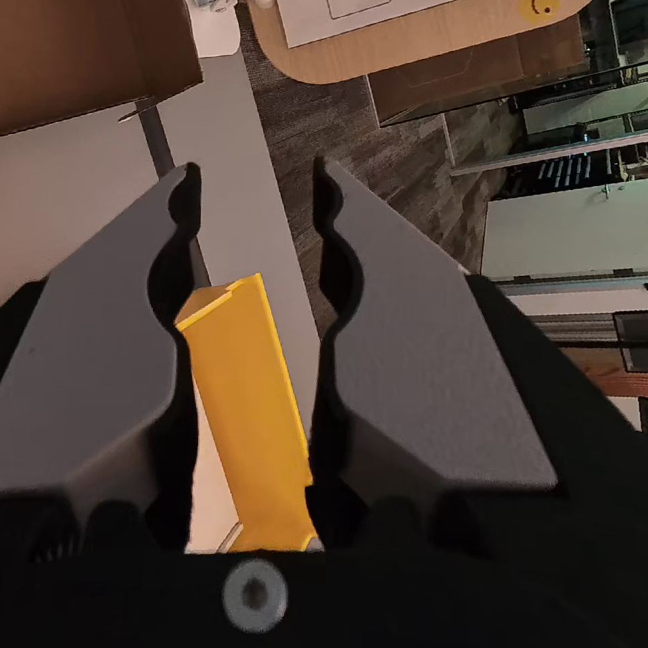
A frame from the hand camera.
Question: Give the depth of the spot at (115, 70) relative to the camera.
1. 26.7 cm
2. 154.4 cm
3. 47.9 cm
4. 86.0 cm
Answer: 1. 26.7 cm

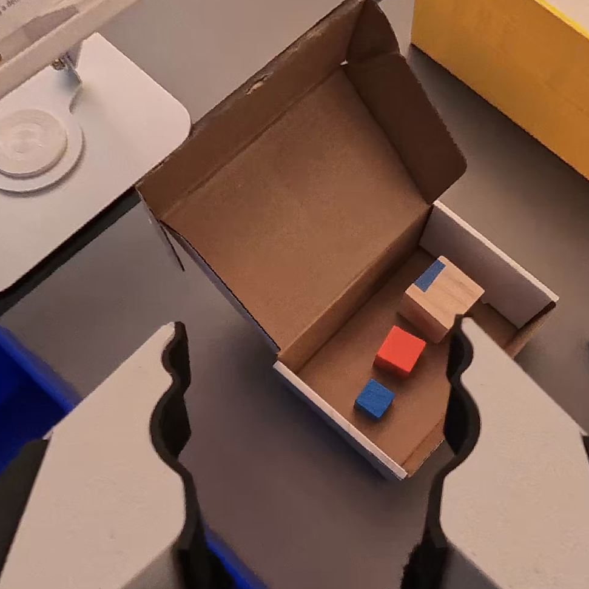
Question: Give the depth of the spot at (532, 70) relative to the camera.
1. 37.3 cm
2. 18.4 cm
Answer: 1. 37.3 cm

